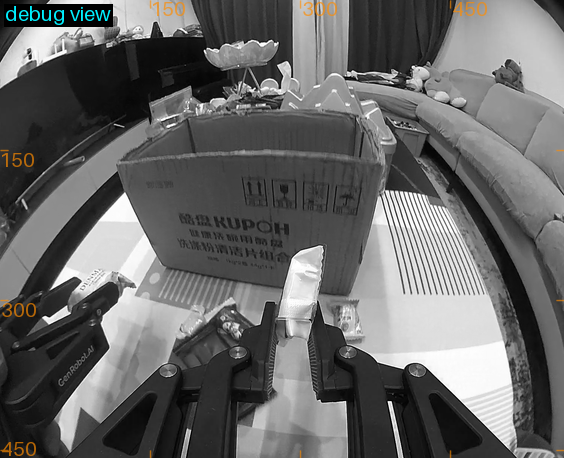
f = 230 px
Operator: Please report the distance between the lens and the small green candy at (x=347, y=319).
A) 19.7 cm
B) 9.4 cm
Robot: A
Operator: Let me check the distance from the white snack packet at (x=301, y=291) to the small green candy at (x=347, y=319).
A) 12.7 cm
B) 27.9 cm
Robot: A
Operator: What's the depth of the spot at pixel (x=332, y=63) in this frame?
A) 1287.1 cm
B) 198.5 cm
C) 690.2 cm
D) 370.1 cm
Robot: B
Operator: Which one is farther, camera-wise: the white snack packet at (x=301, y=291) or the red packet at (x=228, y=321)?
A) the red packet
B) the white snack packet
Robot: A
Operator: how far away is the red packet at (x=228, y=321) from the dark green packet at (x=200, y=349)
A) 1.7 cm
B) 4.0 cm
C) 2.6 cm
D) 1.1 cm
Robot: B
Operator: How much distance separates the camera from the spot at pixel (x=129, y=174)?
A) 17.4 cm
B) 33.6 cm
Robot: A
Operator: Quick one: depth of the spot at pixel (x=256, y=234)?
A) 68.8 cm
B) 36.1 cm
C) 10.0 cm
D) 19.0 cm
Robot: D
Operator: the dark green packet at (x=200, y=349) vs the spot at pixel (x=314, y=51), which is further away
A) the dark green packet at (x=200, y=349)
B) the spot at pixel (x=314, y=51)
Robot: B
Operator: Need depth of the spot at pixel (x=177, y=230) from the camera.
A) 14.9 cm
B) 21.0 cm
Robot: B
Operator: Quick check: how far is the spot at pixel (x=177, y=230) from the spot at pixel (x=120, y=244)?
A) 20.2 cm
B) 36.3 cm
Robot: A
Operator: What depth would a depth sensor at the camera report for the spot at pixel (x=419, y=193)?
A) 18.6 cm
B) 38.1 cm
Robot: B
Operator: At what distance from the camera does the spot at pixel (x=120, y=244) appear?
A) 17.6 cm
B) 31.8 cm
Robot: B
